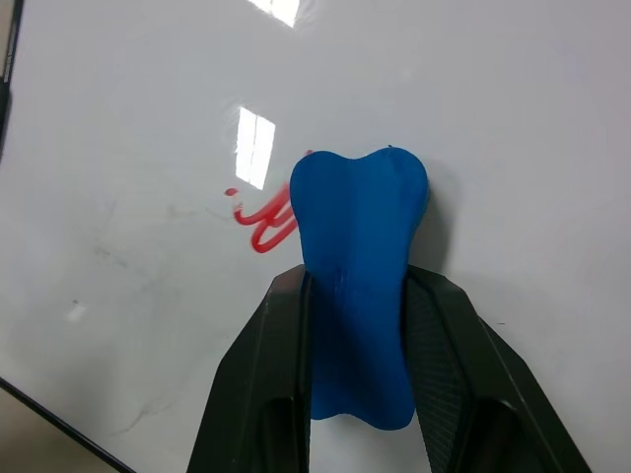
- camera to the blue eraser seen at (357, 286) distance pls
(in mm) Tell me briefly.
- In this image, the depth of the blue eraser seen at (357, 286) is roughly 87 millimeters.
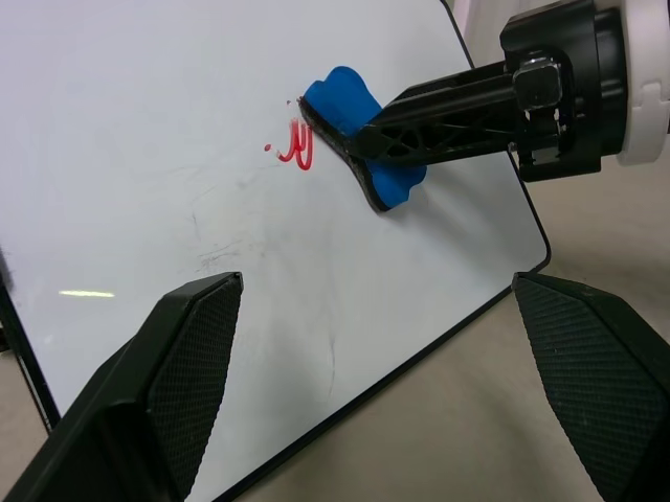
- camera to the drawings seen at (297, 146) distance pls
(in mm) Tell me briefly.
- In this image, the depth of the drawings seen at (297, 146) is roughly 181 millimeters.
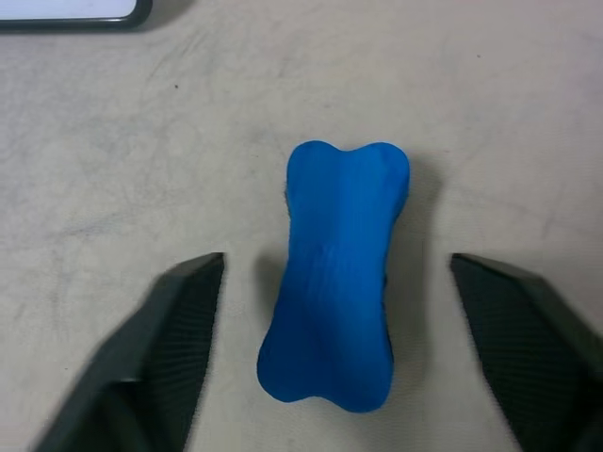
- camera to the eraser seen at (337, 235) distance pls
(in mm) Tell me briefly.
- In this image, the depth of the eraser seen at (337, 235) is roughly 101 millimeters.
